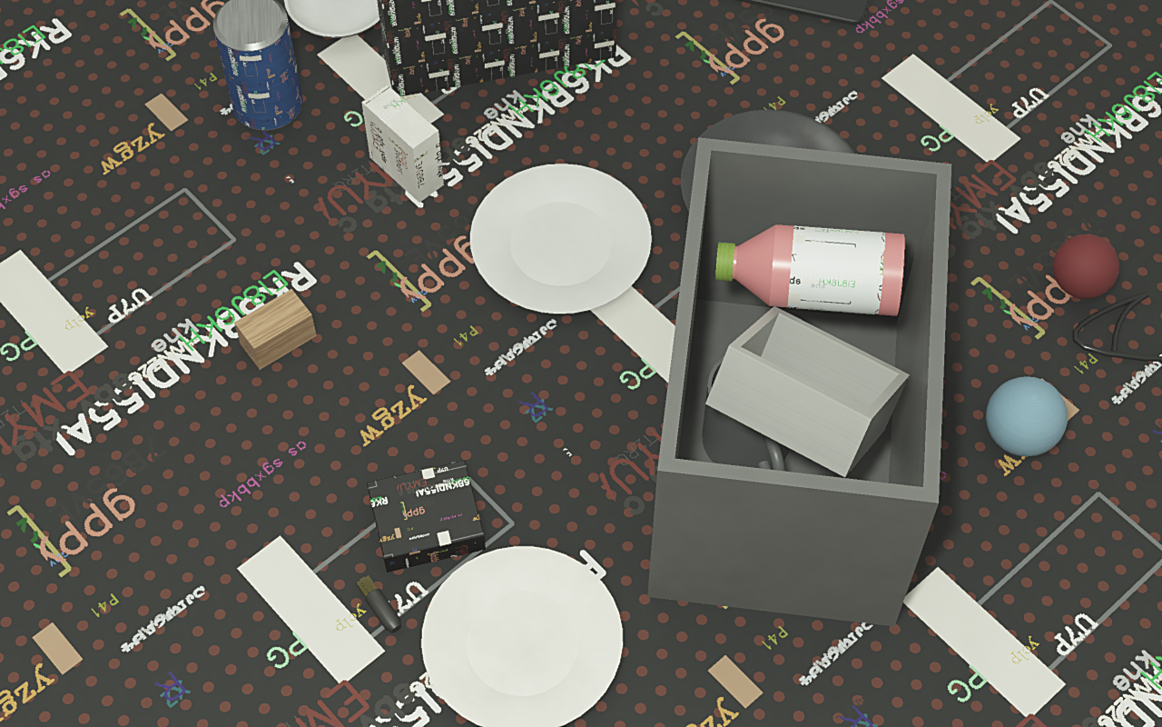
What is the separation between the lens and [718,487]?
1.391 m

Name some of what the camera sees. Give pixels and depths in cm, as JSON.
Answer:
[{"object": "can", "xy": [259, 63], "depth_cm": 172.6}, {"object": "plate", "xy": [560, 238], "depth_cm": 174.6}]

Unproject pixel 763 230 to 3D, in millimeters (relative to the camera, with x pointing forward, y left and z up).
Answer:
(1611, -152, 111)

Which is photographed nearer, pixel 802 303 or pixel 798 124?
pixel 802 303

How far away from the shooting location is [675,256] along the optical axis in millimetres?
1741

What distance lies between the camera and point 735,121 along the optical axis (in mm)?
1796

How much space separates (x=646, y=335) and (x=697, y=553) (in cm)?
27.1

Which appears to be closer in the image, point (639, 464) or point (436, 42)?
point (639, 464)

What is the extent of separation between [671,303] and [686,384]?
85 mm

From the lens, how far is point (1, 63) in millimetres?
1853

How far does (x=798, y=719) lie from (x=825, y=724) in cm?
2.2

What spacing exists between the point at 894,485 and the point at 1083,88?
2.082 ft

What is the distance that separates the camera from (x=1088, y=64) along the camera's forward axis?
1856 millimetres

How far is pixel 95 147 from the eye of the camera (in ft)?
5.910

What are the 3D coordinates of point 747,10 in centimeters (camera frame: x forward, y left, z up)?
(189.0, -16.3, 34.4)

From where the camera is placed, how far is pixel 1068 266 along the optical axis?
1682 mm

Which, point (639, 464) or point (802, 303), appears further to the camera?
point (639, 464)

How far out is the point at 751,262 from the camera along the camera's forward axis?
1.504 meters
